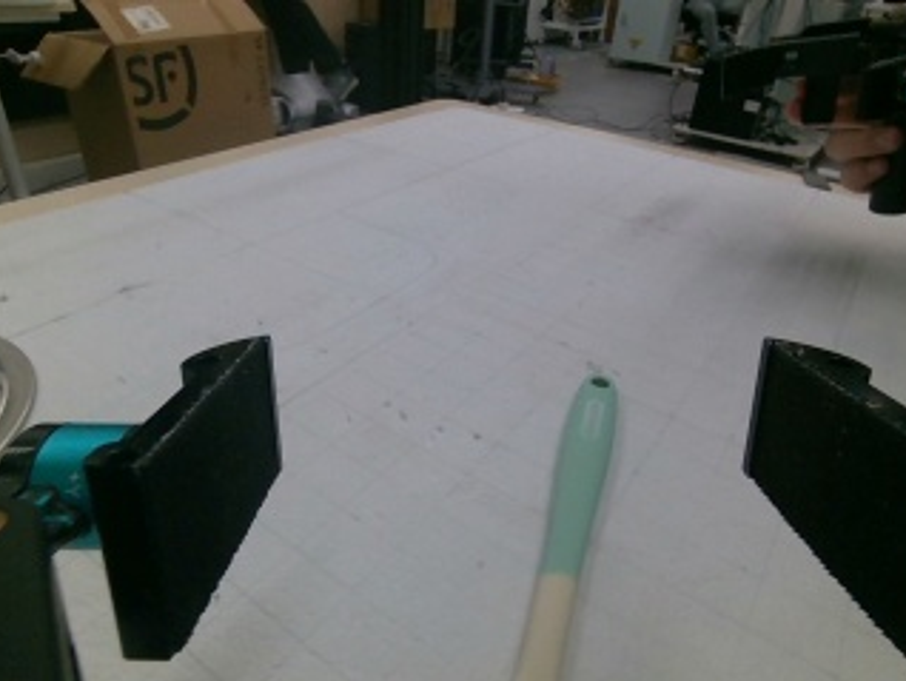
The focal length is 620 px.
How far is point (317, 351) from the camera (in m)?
0.279
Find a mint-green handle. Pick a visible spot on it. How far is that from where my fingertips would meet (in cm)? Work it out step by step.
Where the fingertips would meet: pixel (506, 382), depth: about 11.4 cm
Mint-green handle: pixel (585, 448), depth: about 23.0 cm
Forward = object depth - fingertip depth = 23.0 - 11.4 = 11.6 cm
Right of the fingertips: about 3.9 cm
Down from the fingertips: about 3.2 cm
Straight-line distance = sqrt(forward^2 + right^2 + down^2) = sqrt(11.6^2 + 3.9^2 + 3.2^2) = 12.6 cm
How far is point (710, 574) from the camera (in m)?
0.192
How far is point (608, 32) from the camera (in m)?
5.263
